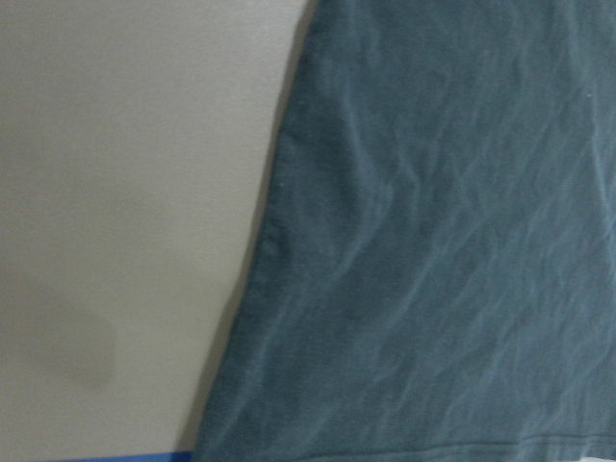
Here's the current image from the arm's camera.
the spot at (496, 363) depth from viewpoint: 29.5 centimetres
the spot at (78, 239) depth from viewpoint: 14.5 centimetres
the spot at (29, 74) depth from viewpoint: 13.1 centimetres
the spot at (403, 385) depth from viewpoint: 24.4 centimetres
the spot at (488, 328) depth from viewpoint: 28.3 centimetres
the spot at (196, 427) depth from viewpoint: 17.9 centimetres
